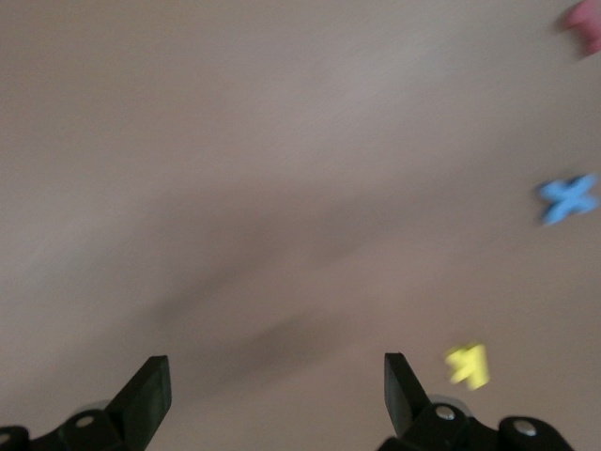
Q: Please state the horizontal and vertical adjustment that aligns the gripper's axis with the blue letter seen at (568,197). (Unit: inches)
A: right 7.8 in, then up 2.7 in
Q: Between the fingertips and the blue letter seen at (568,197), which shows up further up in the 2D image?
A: the blue letter seen at (568,197)
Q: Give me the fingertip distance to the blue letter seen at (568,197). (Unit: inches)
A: 9.1 in
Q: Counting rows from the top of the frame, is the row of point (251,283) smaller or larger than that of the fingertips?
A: smaller
